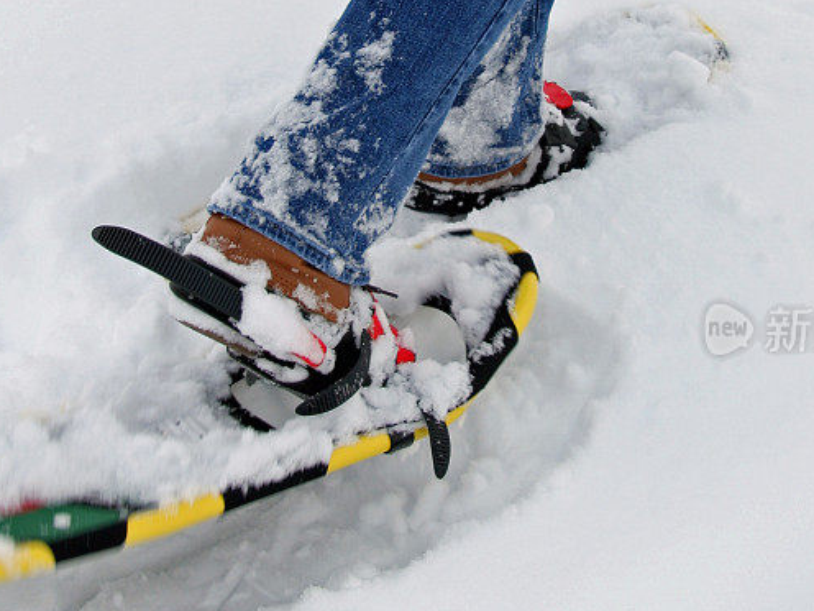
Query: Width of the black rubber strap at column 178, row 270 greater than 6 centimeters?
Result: Nope
